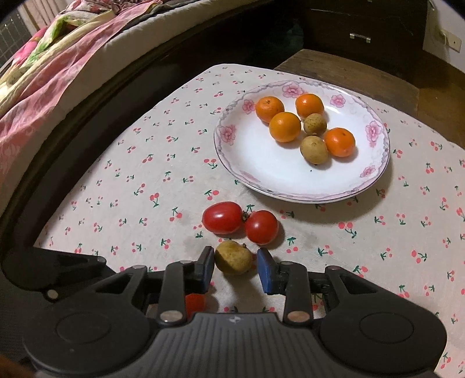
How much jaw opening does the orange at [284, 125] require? 3.5 cm
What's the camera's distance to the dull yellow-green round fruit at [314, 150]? 19.2 cm
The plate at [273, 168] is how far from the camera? 21.8 cm
